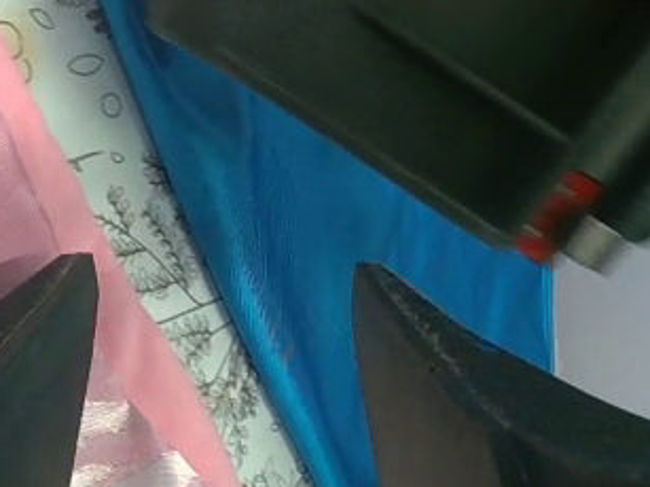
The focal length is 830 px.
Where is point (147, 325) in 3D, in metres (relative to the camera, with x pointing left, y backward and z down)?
(0.039, -0.179, 0.018)

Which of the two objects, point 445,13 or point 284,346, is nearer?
point 445,13

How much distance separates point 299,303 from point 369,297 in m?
0.113

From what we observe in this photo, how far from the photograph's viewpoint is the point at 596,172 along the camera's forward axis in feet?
0.527

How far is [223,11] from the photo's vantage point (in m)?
0.149

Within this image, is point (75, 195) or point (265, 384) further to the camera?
point (265, 384)

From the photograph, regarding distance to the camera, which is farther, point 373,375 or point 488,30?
point 488,30

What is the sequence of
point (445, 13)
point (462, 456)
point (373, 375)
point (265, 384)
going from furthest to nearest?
point (265, 384)
point (445, 13)
point (373, 375)
point (462, 456)

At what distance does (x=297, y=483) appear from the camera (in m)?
0.253

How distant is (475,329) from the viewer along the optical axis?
0.411 metres

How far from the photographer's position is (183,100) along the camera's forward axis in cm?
19.8

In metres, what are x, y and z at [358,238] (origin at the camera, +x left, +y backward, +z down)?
(-0.011, -0.290, -0.002)

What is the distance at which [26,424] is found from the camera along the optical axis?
0.101 meters

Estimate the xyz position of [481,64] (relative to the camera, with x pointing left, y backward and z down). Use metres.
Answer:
(-0.029, -0.159, -0.034)

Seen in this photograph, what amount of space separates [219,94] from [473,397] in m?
0.135

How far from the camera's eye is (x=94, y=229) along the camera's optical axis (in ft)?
0.540

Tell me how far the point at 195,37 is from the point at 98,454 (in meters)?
0.082

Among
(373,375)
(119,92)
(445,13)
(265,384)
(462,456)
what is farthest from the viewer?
(265,384)

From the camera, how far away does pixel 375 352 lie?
13.1 centimetres

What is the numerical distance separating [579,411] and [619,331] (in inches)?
21.71

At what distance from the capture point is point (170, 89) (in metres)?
0.194

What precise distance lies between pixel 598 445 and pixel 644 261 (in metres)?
0.546
